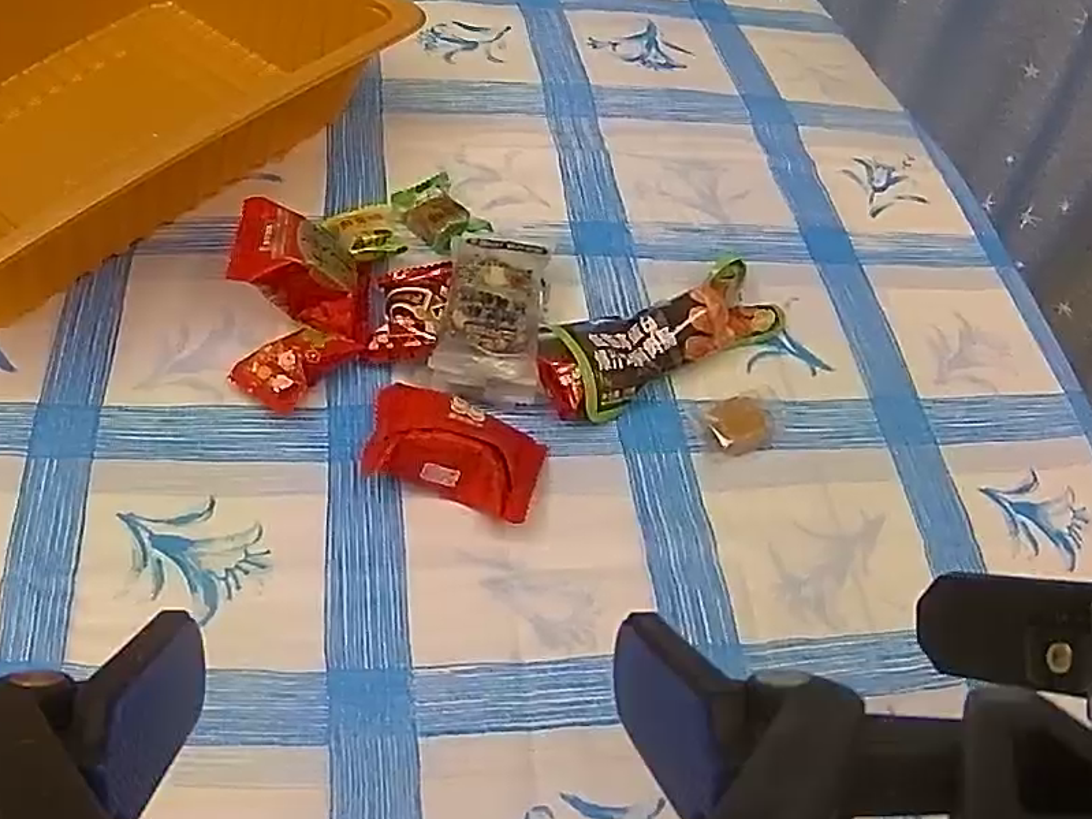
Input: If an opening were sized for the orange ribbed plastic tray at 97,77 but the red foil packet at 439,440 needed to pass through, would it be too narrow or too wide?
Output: Too wide.
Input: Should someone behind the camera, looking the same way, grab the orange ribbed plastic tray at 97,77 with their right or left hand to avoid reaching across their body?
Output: Left.
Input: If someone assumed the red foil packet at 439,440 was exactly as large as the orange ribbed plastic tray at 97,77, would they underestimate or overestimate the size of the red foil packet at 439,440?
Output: Overestimate.
